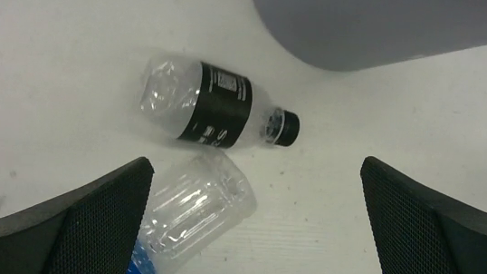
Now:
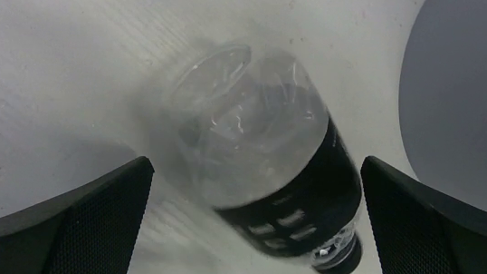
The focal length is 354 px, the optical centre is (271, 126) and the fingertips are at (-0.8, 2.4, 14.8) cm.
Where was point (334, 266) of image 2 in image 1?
[279, 136]
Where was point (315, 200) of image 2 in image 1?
[214, 116]
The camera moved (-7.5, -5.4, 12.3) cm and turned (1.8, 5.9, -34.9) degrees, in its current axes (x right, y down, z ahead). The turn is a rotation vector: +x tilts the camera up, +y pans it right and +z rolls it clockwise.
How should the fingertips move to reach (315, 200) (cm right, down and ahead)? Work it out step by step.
Same point in image 1: (214, 116)
Lens distortion: small
Without the rotation = (214, 116) rotated by (-1.8, -5.9, 34.9) degrees = (191, 84)
Parallax in x = 191 − 315 = -124 px
Pixels from centre = 191 − 271 = -80 px
Depth = (focal length × move right − pixels from centre × move ahead) ÷ parallax = (354 × (-7.5) − (-80) × 12.3) ÷ (-124) = (-2655 − (-984)) ÷ (-124) = -1671 ÷ (-124) = 13.5 cm
Right of the camera = (x − centre x) × depth ÷ focal length = (315 − 271) × 13.5 ÷ 354 = 1.7 cm
Down from the camera = (y − centre y) × depth ÷ focal length = (200 − 126) × 13.5 ÷ 354 = 2.8 cm
From the fingertips = (right, down, depth) − fingertips = (1.7, 2.8, 13.5) − (-0.8, 2.4, 14.8) = (2.5, 0.4, -1.3) cm
Would the fingertips close on that exact spot? maybe
